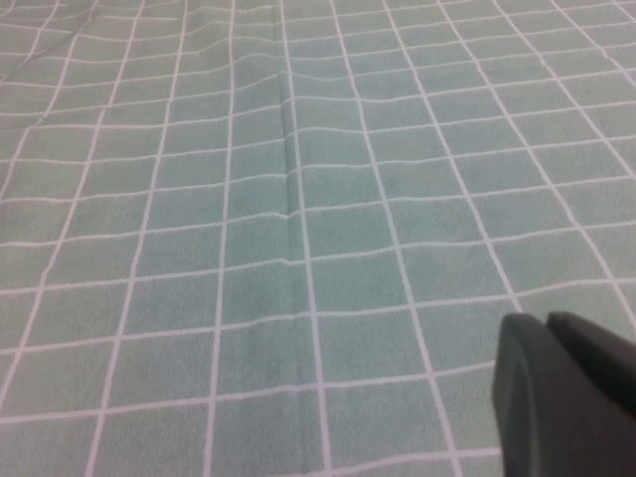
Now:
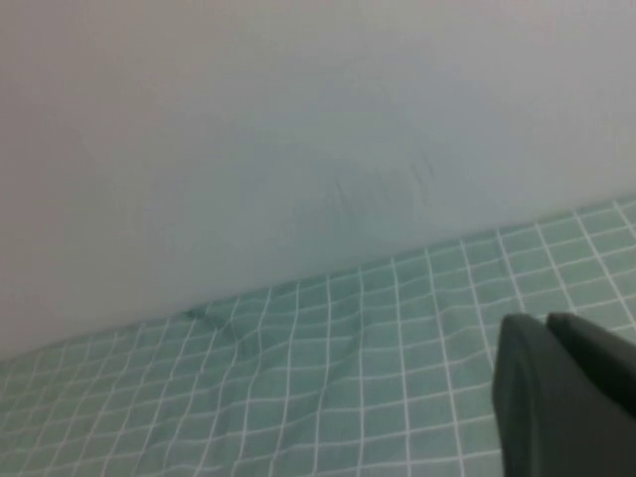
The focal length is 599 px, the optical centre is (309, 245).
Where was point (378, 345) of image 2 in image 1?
[101, 35]
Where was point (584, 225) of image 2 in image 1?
out of view
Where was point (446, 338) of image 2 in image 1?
[187, 31]
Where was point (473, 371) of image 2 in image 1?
[207, 55]
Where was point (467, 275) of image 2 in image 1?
out of view
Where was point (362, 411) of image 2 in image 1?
[55, 85]
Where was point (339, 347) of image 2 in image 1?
[52, 37]
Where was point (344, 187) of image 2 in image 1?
out of view
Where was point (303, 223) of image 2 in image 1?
out of view
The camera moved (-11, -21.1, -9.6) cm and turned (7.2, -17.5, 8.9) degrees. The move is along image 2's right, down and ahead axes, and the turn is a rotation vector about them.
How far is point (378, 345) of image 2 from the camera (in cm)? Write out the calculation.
Match in image 1: (101, 35)
Lens distortion: small
Corrected for the turn = (101, 35) rotated by (-7.2, 17.5, -8.9) degrees = (273, 144)
Shift in y = 144 - 345 = -201 px
Pixels from centre = 144 - 245 = -101 px
Depth = (focal length × move down - pixels from centre × move ahead) / shift = (599 × (-21.1) - (-101) × (-9.6)) / (-201) = (-12638.9 - 969.6) / (-201) = -13608.5 / (-201) = 67.7 cm
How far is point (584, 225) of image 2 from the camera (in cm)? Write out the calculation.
Match in image 1: out of view, so can't triangulate
Depth ≈ 70.4 cm
